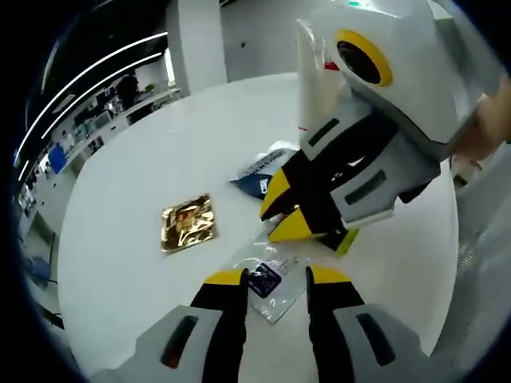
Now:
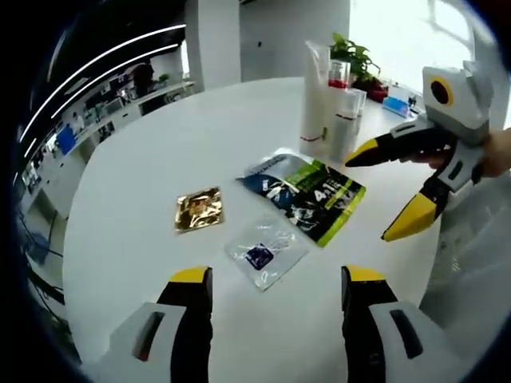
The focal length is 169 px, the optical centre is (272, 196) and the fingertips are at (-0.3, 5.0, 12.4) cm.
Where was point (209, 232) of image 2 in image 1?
[201, 251]
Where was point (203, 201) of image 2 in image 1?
[191, 212]
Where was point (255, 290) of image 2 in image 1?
[264, 322]
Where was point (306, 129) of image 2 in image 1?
[304, 118]
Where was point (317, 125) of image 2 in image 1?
[316, 112]
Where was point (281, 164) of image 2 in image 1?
[279, 160]
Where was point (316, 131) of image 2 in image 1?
[316, 119]
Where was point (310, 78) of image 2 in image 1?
[305, 63]
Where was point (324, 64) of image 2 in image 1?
[319, 44]
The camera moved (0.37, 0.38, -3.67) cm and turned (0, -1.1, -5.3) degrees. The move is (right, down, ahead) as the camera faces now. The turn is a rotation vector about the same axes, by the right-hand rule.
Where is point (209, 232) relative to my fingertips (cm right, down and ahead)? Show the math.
Match in image 1: (201, 251)
Lens distortion: too large to triangulate
Estimated depth ≈ 17.9 cm
Right of the camera ≈ -7.1 cm
Down from the camera ≈ 4.0 cm
From the fingertips = (right, down, depth) - fingertips = (-7.1, 4.0, 17.9) - (-0.3, 5.0, 12.4) = (-6.8, -1.0, 5.5) cm
Between the fingers? no
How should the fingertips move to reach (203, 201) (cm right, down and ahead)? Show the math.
Match in image 1: (191, 212)
Lens distortion: small
With the camera's turn undone = (191, 212) rotated by (0, 1.1, 5.3) degrees = (194, 205)
Shift in x = 194 - 203 = -9 px, too small to triangulate
Estimated depth ≈ 21.2 cm
Right of the camera ≈ -9.1 cm
Down from the camera ≈ 0.6 cm
From the fingertips = (right, down, depth) - fingertips = (-9.1, 0.6, 21.2) - (-0.3, 5.0, 12.4) = (-8.8, -4.4, 8.8) cm
Between the fingers? no
